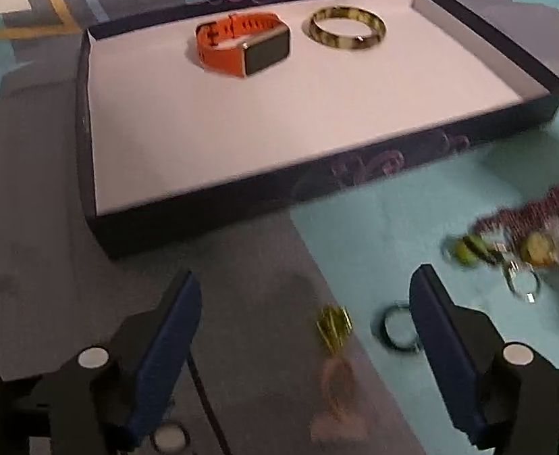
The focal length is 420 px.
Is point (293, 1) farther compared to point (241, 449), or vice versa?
point (293, 1)

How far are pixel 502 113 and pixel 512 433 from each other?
0.658 feet

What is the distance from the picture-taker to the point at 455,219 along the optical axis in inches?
7.61

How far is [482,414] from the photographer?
65 mm

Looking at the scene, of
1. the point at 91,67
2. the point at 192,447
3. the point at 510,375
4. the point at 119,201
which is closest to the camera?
the point at 510,375

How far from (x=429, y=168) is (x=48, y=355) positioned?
0.207 meters

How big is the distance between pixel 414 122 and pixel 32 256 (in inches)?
8.80

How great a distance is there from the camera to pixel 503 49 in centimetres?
26.0

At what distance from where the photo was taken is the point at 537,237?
175mm

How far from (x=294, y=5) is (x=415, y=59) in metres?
0.106

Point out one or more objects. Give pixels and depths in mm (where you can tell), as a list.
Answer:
- tray [324, 109]: 240 mm
- mottled bangle [345, 28]
- orange watch [241, 44]

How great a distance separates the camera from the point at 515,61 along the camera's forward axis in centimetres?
25.4

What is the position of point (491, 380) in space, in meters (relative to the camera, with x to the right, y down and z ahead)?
(0.041, 0.032, 0.071)

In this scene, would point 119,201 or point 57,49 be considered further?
point 57,49

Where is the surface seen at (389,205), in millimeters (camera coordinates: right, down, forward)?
(54, -10, 199)

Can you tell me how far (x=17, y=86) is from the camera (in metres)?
0.254

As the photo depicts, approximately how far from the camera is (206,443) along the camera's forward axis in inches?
5.24

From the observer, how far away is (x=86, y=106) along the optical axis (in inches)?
8.10
